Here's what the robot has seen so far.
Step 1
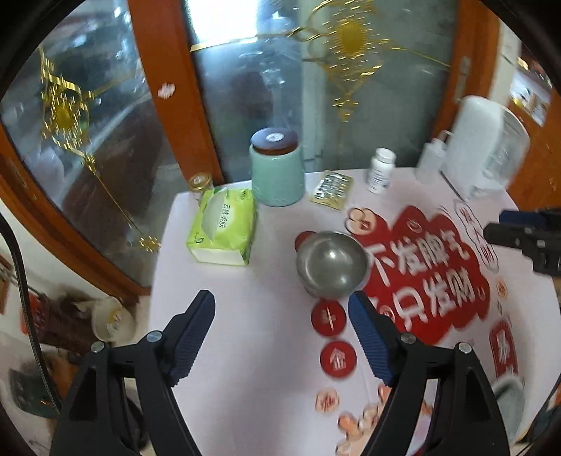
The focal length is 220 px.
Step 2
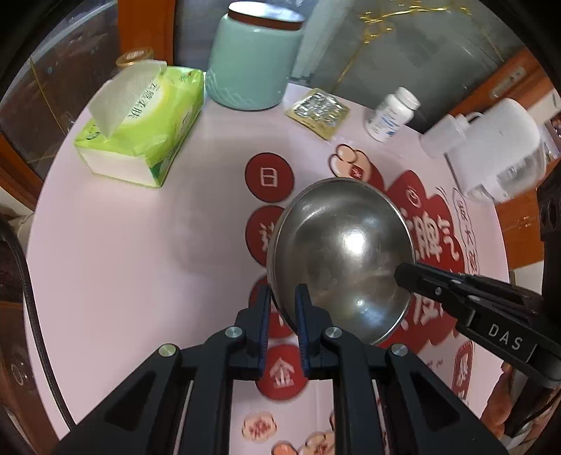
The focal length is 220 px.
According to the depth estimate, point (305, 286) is 11.5 centimetres from the camera.
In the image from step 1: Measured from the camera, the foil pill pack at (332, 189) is 47.3 centimetres away.
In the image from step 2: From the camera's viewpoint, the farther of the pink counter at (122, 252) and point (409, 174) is point (409, 174).
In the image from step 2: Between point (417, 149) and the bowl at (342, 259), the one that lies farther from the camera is point (417, 149).
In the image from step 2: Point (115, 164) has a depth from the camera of 15.2 centimetres.
